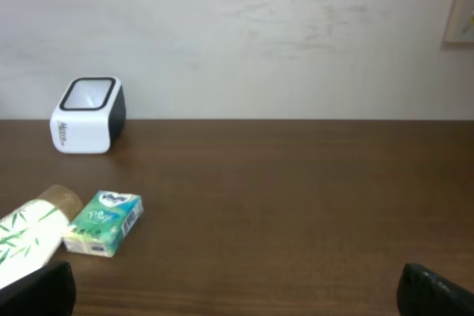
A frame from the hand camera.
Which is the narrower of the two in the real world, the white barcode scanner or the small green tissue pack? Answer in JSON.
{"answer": "small green tissue pack"}
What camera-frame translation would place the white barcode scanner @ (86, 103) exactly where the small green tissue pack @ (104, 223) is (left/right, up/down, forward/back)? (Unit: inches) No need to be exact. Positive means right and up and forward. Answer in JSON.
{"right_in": 4, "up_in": -6, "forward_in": -7}
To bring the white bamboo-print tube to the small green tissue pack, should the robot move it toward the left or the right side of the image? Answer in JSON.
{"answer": "right"}
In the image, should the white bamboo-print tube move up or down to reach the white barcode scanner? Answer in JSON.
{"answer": "up"}
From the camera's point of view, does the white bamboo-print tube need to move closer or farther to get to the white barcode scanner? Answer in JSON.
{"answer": "farther"}
